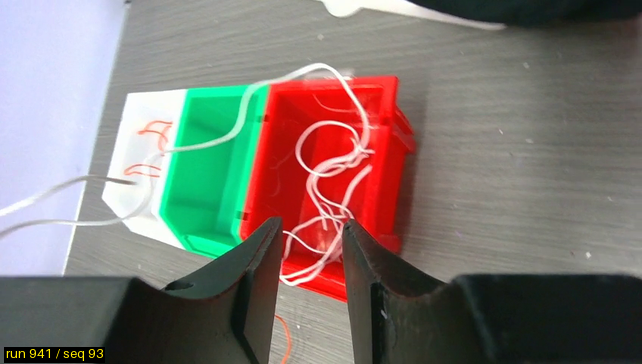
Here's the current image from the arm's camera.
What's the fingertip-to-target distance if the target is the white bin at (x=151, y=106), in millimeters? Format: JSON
{"answer_mm": 365}
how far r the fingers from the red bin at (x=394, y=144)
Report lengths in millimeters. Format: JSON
{"answer_mm": 129}
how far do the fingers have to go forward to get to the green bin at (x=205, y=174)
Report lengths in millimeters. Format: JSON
{"answer_mm": 175}
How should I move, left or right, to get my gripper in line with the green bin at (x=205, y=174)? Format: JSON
{"answer": "left"}
